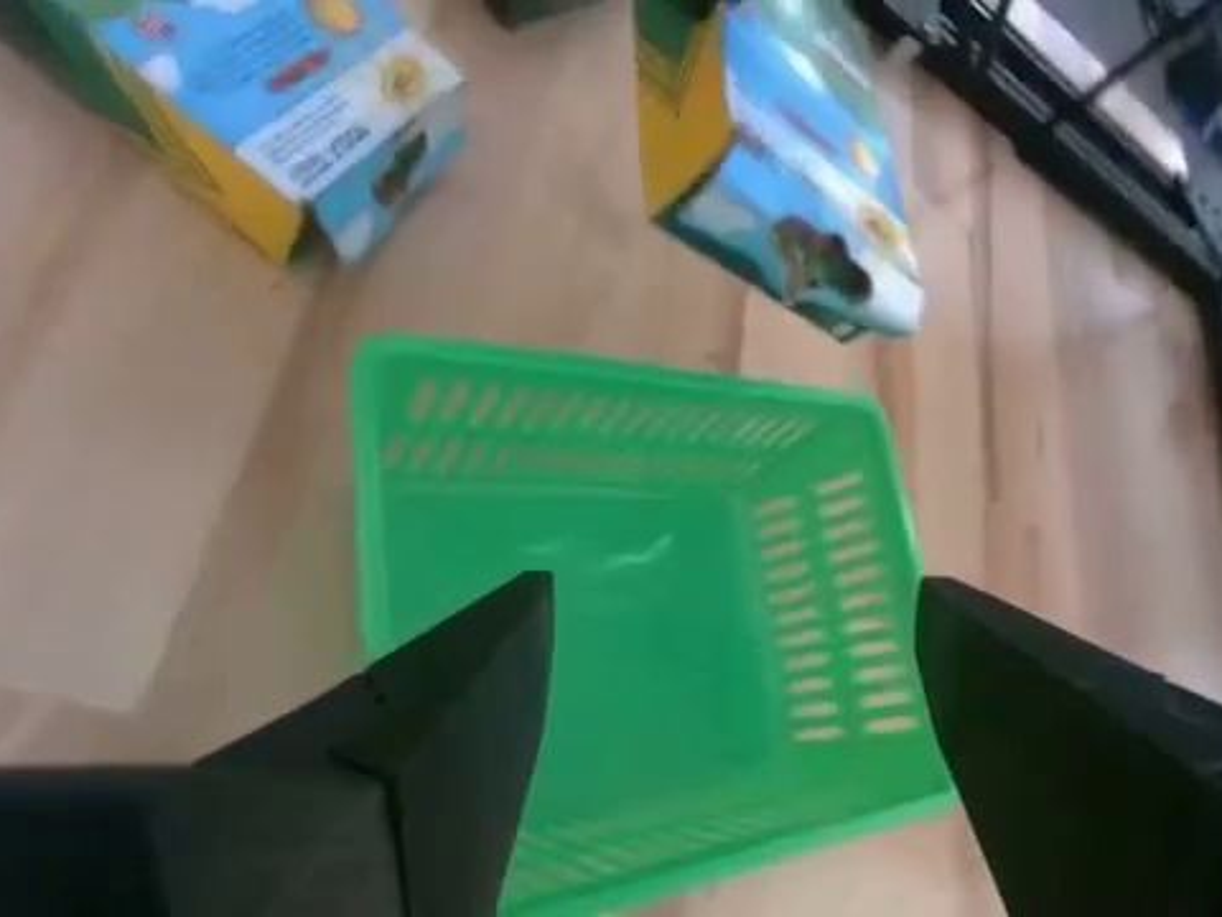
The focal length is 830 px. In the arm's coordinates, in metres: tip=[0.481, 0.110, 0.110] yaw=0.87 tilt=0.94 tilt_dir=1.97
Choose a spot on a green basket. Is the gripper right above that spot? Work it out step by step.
Green basket: at (688, 487)
Where the gripper would land: (456, 717)
Offset right in the picture ≈ 0.064 m
Offset up in the picture ≈ 0.075 m
Picture right, in the arm's axes = (cos(yaw), sin(yaw)) = (cos(0.87), sin(0.87)) = (0.645, 0.764)
Picture up, in the arm's axes = (-sin(yaw), cos(yaw)) = (-0.764, 0.645)
Move = offset right · picture right + offset up · picture up = 0.064 · (0.645, 0.764) + 0.075 · (-0.764, 0.645) = (-0.016, 0.097) m
New position = tip + move = (0.481, 0.110) + (-0.016, 0.097) = (0.465, 0.207) m
Distance to move = √((-0.016)² + 0.097²) = 0.098 m
Lined up (within 0.02 m)? 0.098 ≥ 0.02, so no
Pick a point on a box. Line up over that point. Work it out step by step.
Box: at (286, 98)
Where the gripper would land: (456, 717)
Offset right in the picture ≈ -0.072 m
Offset up in the picture ≈ 0.138 m
Picture right, in the arm's axes = (cos(yaw), sin(yaw)) = (cos(0.87), sin(0.87)) = (0.645, 0.764)
Picture up, in the arm's axes = (-sin(yaw), cos(yaw)) = (-0.764, 0.645)
Move = offset right · picture right + offset up · picture up = -0.072 · (0.645, 0.764) + 0.138 · (-0.764, 0.645) = (-0.152, 0.034) m
New position = tip + move = (0.481, 0.110) + (-0.152, 0.034) = (0.329, 0.144) m
Distance to move = √((-0.152)² + 0.034²) = 0.156 m
Lined up already (within 0.02 m)? 0.156 ≥ 0.02, so no
